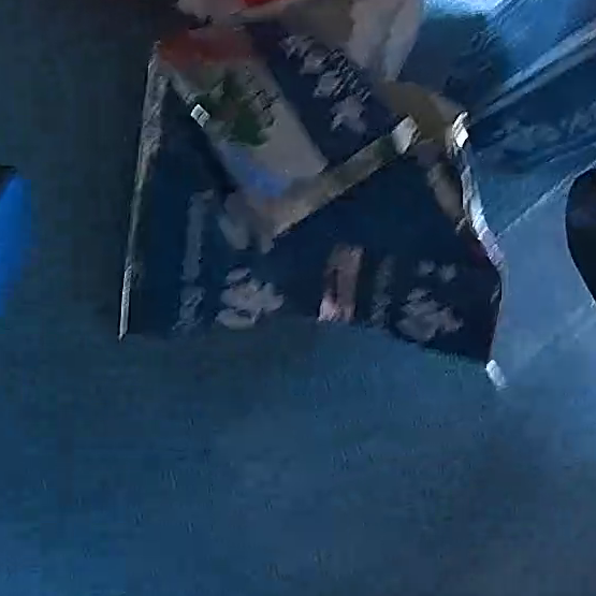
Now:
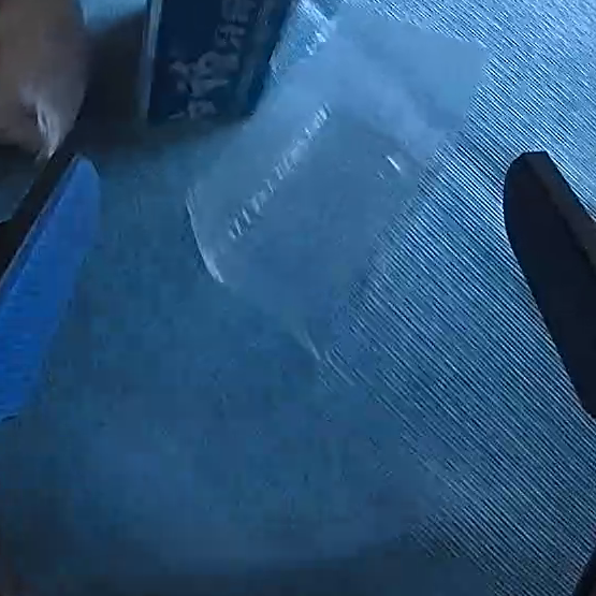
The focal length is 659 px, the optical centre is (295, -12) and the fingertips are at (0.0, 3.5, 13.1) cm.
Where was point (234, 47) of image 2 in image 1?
[566, 131]
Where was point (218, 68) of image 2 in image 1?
[538, 137]
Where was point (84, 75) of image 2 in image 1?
[402, 63]
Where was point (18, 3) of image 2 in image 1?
out of view
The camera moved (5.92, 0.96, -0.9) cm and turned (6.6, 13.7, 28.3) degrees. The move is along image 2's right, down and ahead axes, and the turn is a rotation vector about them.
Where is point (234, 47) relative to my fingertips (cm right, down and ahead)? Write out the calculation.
In image 1: (566, 131)
Lens distortion: too large to triangulate
Depth by eye ≈ 16.6 cm
Right of the camera = (x - centre x) · depth / focal length = (234 - 295) · 16.6 / 659 = -1.5 cm
Down from the camera = (y - centre y) · depth / focal length = (47 - (-12)) · 16.6 / 659 = 1.5 cm
From the fingertips = (right, down, depth) - fingertips = (-1.5, 1.5, 16.6) - (0.0, 3.5, 13.1) = (-1.5, -2.0, 3.5) cm
Between the fingers? no
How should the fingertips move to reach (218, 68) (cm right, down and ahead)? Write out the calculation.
In image 1: (538, 137)
Lens distortion: too large to triangulate
Depth by eye ≈ 17.1 cm
Right of the camera = (x - centre x) · depth / focal length = (218 - 295) · 17.1 / 659 = -2.0 cm
Down from the camera = (y - centre y) · depth / focal length = (68 - (-12)) · 17.1 / 659 = 2.1 cm
From the fingertips = (right, down, depth) - fingertips = (-2.0, 2.1, 17.1) - (0.0, 3.5, 13.1) = (-2.0, -1.4, 4.0) cm
Between the fingers? no
